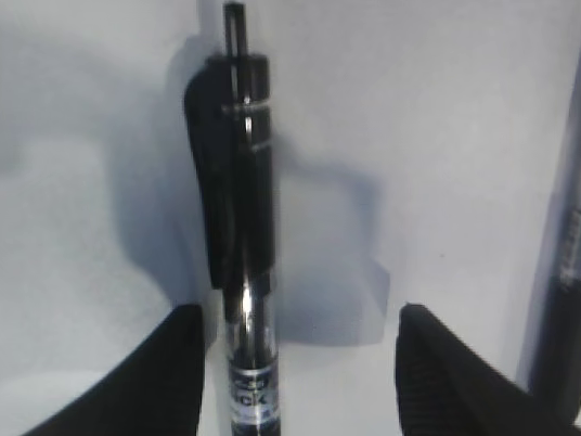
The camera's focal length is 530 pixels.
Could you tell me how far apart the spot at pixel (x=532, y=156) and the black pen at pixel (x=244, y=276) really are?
~0.069 m
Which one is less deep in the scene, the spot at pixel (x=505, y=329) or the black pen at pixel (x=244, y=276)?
the black pen at pixel (x=244, y=276)
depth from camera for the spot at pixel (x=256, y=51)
~0.101 m
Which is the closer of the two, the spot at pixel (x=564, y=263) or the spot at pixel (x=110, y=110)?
the spot at pixel (x=110, y=110)
